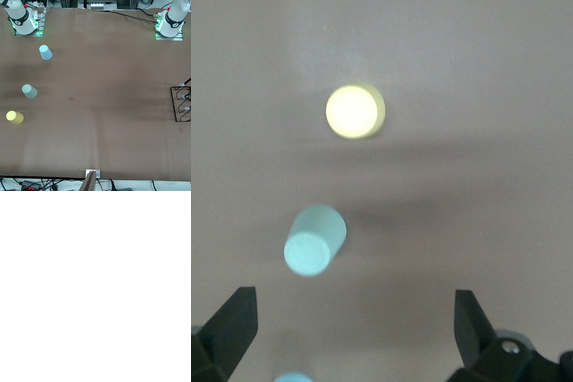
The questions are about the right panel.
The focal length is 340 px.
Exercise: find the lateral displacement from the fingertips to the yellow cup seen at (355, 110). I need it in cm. left by 1.5 centimetres
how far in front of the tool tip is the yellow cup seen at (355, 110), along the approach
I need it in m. 0.216 metres
